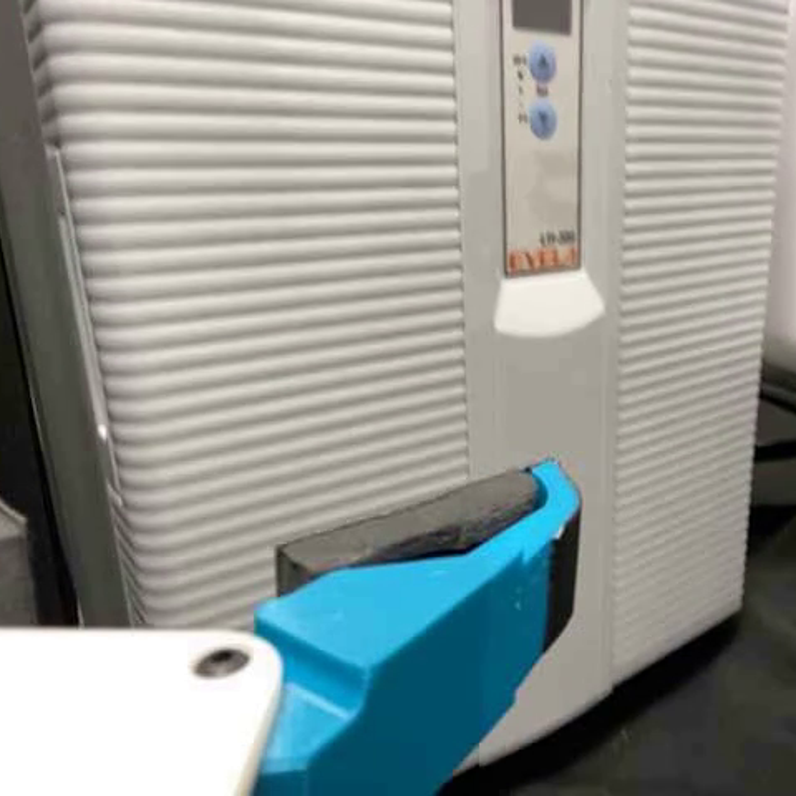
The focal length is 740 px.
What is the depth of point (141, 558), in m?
0.230
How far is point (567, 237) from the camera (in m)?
0.278
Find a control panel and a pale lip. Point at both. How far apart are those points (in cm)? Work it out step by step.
Control panel: at (544, 166), depth ≈ 26.6 cm
Pale lip: at (551, 305), depth ≈ 28.0 cm
Difference in the image plane ≈ 4.8 cm
Depth difference = 28.0 − 26.6 = 1.4 cm
Straight-line distance = √(difference in the image plane² + depth difference²) = √(4.8² + 1.4²) = 5.0 cm
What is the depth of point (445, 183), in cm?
24.6
